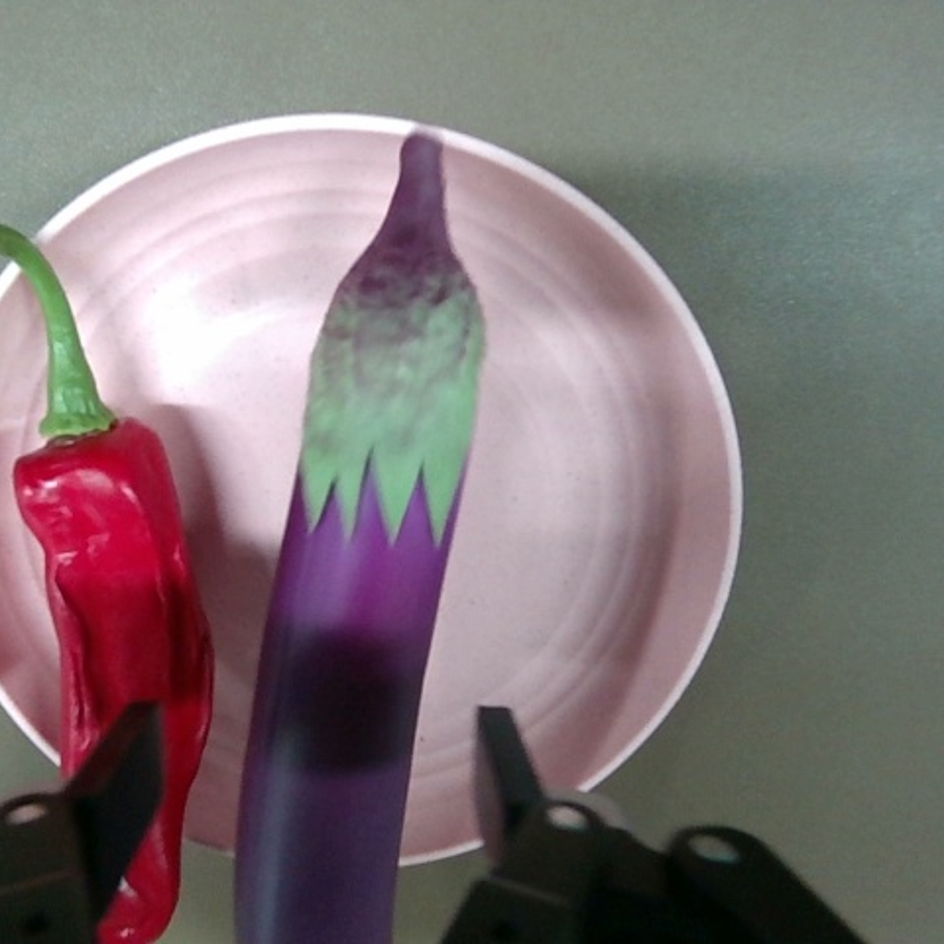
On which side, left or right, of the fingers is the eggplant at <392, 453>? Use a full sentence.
Relative to the gripper, the eggplant at <392, 453> is on the right.
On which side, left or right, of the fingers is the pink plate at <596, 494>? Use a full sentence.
Relative to the gripper, the pink plate at <596, 494> is on the right.
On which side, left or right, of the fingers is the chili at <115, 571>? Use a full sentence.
Relative to the gripper, the chili at <115, 571> is on the left.
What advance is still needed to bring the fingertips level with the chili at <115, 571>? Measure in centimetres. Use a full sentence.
Depth-wise, along the approach, the chili at <115, 571> lies in front of the fingers by 1.0 cm.
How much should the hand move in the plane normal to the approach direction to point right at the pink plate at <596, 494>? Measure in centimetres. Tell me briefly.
It's 7.2 cm right and 5.5 cm up.
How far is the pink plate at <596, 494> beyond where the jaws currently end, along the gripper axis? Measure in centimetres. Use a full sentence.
The axial distance from the jaws to the pink plate at <596, 494> is 4.4 cm.
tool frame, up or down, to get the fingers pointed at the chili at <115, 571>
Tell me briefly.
The gripper should go up.
